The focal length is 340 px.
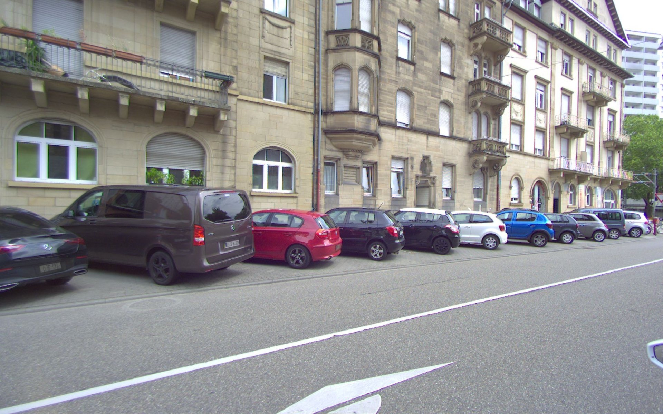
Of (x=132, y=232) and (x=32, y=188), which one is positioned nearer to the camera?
(x=132, y=232)

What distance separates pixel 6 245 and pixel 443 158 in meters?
19.9

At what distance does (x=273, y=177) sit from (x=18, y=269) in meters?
10.7

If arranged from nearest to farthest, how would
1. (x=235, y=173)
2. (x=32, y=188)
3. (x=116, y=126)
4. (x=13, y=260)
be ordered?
(x=13, y=260)
(x=32, y=188)
(x=116, y=126)
(x=235, y=173)

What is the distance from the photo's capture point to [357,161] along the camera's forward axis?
673 inches

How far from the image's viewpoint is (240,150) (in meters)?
13.8

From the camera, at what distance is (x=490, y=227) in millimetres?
13568

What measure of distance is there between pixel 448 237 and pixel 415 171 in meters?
8.32

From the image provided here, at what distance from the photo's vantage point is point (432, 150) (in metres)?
20.2

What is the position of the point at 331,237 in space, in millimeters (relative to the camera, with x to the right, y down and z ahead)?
(-62, 704, 8921)

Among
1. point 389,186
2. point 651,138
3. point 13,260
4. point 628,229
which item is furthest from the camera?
point 651,138

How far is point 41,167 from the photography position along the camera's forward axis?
403 inches

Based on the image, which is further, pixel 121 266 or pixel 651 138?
pixel 651 138

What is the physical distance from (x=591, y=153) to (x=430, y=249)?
3091 centimetres

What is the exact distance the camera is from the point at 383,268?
339 inches

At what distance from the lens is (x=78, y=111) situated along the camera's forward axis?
1048 centimetres

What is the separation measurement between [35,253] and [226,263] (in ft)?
11.9

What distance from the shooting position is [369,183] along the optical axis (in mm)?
18003

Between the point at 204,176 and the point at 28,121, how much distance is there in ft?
17.1

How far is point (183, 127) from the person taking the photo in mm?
12192

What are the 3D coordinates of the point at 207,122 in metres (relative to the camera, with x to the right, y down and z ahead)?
(-4.70, -3.12, 12.67)

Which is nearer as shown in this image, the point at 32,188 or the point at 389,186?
the point at 32,188

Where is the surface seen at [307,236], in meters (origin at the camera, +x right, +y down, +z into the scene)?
(-0.65, 0.63, 8.44)
